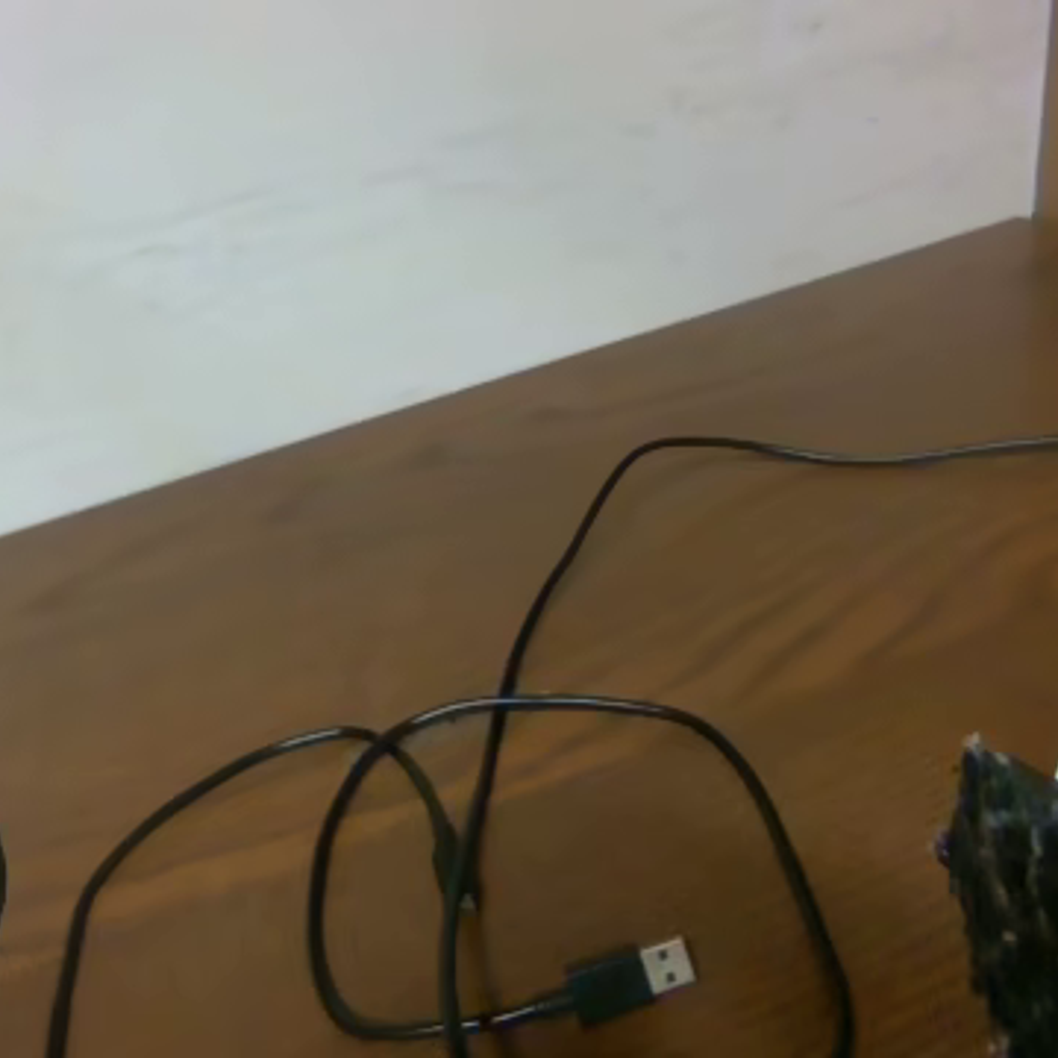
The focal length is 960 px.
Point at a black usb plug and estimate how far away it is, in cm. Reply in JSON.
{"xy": [615, 983], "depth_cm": 25.6}
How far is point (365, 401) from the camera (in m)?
0.610
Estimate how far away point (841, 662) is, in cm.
34.7
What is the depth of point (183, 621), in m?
0.467
